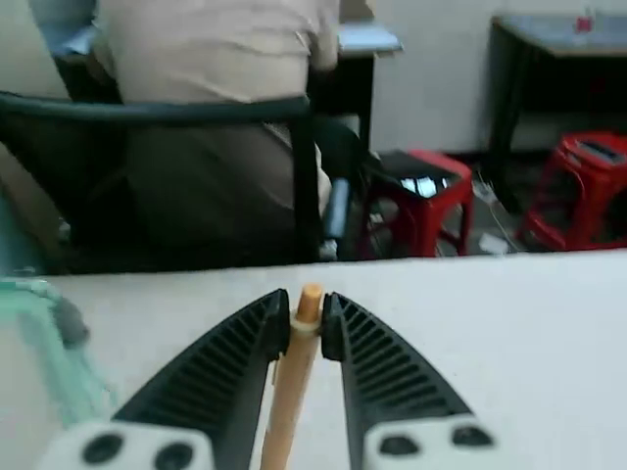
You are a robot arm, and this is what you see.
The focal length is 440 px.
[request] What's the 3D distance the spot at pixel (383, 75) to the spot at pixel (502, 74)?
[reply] ~0.57 m.
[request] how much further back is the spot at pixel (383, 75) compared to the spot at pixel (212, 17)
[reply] ~1.53 m.
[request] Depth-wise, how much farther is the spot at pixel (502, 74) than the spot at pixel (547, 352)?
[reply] ~1.66 m.
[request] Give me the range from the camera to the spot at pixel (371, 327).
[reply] ~0.12 m.
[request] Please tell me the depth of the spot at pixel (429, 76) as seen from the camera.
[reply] ~2.19 m.
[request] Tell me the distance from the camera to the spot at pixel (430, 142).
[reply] ~2.39 m.
